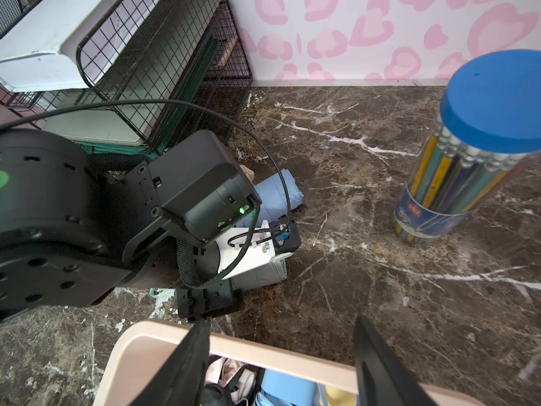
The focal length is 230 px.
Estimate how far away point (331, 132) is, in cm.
40.9
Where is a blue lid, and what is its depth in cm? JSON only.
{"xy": [519, 96], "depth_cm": 13.3}
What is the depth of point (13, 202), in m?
0.096
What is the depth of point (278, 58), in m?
0.482
